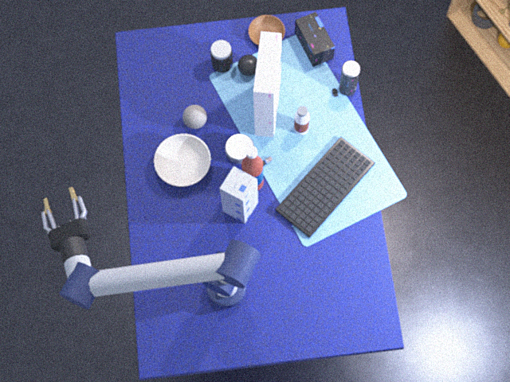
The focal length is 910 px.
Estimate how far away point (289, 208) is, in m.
2.603
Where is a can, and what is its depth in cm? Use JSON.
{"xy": [349, 78], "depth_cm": 263.1}
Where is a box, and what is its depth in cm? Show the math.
Location: (314, 39)
Edge pixels: (302, 17), (326, 61)
Span in the image = √((326 − 302)² + (61 − 17)²) = 50 px
Physical span ≈ 15.1 cm
Depth = focal length × physical span ÷ span in the image = 910 × 15.1 ÷ 50 = 274.8 cm
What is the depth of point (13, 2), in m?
3.797
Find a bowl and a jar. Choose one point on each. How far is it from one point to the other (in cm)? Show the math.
Bowl: at (182, 160), depth ≈ 267.8 cm
Jar: at (221, 56), depth ≈ 268.9 cm
Gap in the image plane ≈ 32.8 cm
Depth gap = 268.9 − 267.8 = 1.1 cm
Distance = √(gap in the image plane² + depth gap²) = √(32.8² + 1.1²) = 32.8 cm
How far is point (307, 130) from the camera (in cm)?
270.4
